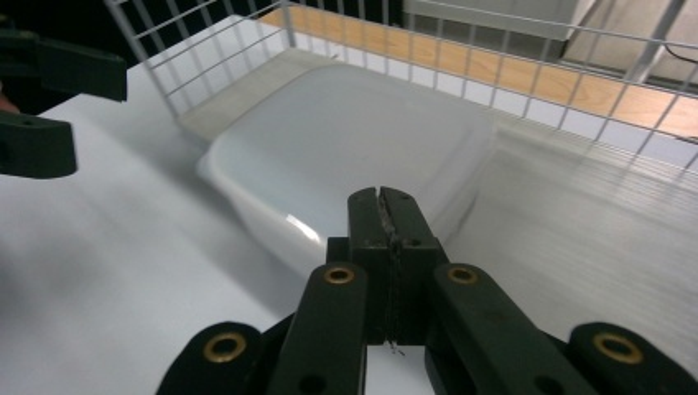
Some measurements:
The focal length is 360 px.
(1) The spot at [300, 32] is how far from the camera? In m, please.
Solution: 0.425 m
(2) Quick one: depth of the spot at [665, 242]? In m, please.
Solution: 0.195 m
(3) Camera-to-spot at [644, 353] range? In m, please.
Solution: 0.052 m
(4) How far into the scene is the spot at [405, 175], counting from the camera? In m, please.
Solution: 0.164 m
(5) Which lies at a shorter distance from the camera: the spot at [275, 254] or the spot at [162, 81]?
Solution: the spot at [275, 254]
